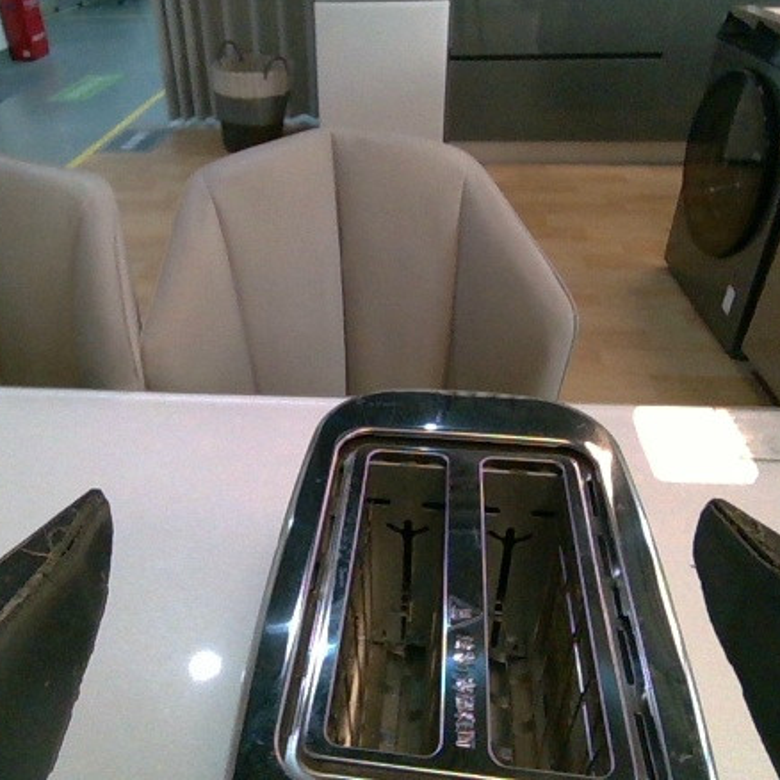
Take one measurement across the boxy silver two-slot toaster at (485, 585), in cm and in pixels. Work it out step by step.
True span ≈ 15.3 cm
Endpoints: (269, 585), (665, 585)
Apparent span = 665 - 269 = 396 px
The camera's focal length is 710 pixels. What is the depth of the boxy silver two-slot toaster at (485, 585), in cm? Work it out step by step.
Distance = focal length × true span / apparent span = 710 × 15.3 / 396 = 27.4 cm
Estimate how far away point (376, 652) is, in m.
0.419
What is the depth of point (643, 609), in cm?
26.3
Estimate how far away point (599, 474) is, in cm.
32.7
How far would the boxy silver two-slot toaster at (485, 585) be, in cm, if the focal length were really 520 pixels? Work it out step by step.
Distance = focal length × true span / apparent span = 520 × 15.3 / 396 = 20.1 cm
